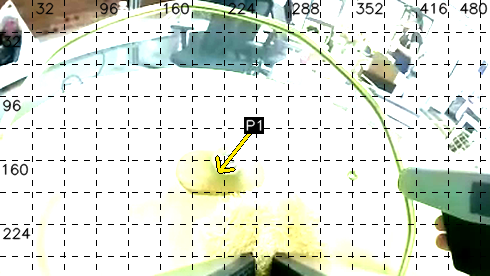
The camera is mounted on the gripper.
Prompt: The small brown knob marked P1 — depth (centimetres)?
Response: 13.9

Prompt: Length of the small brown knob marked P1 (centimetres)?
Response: 7.1

